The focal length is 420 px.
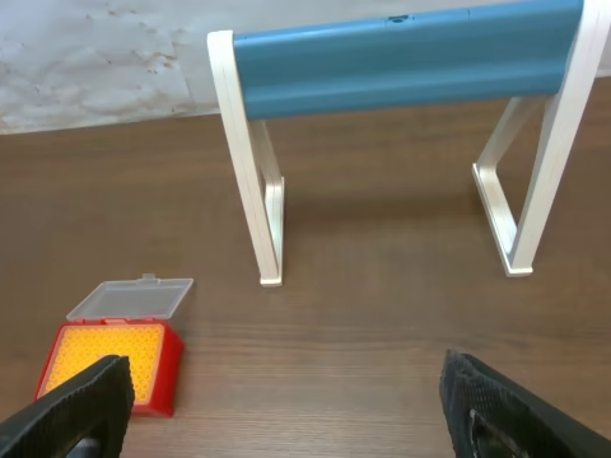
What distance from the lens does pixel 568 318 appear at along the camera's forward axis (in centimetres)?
44.8

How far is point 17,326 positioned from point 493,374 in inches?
23.26

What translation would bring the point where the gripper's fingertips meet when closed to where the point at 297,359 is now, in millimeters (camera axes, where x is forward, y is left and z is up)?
(353, 5, -111)

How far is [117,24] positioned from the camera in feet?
1.935

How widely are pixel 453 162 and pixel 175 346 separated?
0.437m

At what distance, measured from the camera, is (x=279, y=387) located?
17.18 inches

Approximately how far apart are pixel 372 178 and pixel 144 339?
35.9 cm

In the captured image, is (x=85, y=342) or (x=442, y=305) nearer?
(x=85, y=342)

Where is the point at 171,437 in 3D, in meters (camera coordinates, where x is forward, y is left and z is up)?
(0.417, 0.137, -0.213)

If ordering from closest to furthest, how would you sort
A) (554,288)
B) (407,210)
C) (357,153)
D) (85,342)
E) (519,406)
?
(519,406), (85,342), (554,288), (407,210), (357,153)

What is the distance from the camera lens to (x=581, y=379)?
0.412 meters

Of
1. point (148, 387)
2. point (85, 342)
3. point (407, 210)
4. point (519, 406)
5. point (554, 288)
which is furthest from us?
point (407, 210)

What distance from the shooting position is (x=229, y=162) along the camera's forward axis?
0.635m

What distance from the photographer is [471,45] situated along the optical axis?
324mm

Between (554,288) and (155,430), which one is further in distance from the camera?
(554,288)

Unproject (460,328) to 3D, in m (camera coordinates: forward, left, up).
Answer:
(0.454, -0.166, -0.107)

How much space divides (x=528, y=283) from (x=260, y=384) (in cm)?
31.8

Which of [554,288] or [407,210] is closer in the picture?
[554,288]

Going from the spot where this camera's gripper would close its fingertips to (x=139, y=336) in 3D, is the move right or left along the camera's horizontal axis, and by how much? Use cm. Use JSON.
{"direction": "left", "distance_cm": 16.6}

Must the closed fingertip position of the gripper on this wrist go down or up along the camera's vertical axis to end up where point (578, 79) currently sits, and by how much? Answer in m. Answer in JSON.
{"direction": "up", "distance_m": 0.147}

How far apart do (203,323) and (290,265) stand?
0.127 m

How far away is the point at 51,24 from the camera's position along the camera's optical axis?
588 mm

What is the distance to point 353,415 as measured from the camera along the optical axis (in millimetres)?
414

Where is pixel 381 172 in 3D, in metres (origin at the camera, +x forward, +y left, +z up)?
(0.592, -0.106, 0.080)

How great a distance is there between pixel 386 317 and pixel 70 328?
1.124ft

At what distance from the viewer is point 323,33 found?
0.324m

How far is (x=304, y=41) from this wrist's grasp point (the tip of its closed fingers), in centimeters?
28.8
